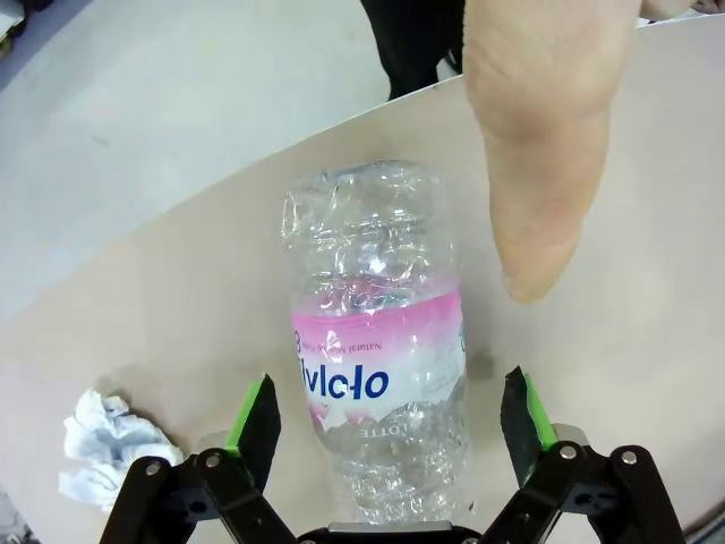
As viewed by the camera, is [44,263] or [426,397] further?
[44,263]

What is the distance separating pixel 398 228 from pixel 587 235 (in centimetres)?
8.8

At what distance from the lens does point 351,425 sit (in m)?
0.105

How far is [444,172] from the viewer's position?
0.472 feet

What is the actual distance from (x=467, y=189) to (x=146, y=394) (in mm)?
168

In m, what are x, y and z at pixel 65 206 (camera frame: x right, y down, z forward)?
(-1.006, -0.239, 1.114)

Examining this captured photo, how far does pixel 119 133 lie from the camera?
3.465 feet

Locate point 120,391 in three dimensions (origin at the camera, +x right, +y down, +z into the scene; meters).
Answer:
(-0.120, 0.056, 0.173)

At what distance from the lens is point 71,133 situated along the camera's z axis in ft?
3.526

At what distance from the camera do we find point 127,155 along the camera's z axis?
106.4 centimetres

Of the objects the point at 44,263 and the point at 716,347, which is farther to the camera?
the point at 44,263

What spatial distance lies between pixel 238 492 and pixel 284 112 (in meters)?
1.056

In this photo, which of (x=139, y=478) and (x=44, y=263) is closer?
(x=139, y=478)

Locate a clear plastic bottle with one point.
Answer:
(380,339)

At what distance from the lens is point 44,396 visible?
0.596 ft

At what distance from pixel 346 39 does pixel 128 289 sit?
3.350 feet

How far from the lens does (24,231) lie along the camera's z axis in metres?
1.151

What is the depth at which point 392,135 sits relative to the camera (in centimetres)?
14.3
